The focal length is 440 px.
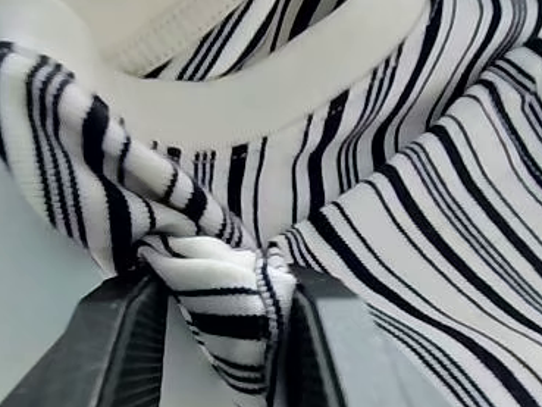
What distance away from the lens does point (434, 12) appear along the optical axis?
0.139 m

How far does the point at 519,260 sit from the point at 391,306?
0.037 meters

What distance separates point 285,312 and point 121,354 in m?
0.028

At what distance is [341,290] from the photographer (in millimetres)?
73

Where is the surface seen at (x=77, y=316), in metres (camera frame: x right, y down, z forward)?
(-0.029, 0.017, 0.064)

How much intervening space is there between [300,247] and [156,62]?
0.058m

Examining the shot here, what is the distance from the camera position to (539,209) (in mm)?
130

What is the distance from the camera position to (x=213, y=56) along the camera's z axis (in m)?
0.115

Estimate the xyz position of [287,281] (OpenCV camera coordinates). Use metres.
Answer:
(0.003, 0.013, 0.076)

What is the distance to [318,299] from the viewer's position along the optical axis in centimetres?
7.0

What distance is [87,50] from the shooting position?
100 mm

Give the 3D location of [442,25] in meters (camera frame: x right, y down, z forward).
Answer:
(0.048, -0.050, 0.137)

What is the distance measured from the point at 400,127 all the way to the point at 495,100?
1.23 inches

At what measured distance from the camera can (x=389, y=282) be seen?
118 mm

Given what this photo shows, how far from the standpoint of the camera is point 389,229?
12.0 centimetres

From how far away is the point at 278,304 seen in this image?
0.244ft

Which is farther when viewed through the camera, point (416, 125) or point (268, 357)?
point (416, 125)

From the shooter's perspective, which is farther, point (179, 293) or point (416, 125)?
point (416, 125)

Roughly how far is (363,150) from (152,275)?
7.4 centimetres

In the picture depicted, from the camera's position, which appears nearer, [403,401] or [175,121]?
[403,401]
